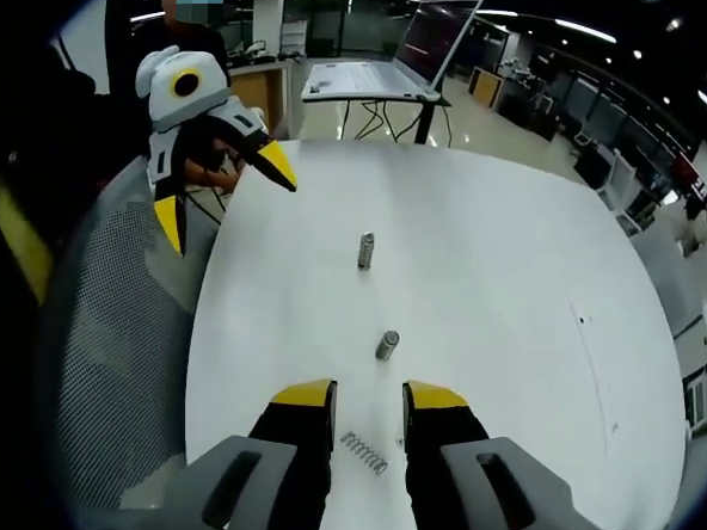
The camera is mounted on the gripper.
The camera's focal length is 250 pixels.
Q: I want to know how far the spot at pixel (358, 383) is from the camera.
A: 240 mm
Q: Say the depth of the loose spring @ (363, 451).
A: 197 mm
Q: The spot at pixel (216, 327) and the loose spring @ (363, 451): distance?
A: 214 mm
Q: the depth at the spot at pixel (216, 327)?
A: 264 mm
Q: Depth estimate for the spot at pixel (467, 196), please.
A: 446 mm
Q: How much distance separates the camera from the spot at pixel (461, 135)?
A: 2512 mm
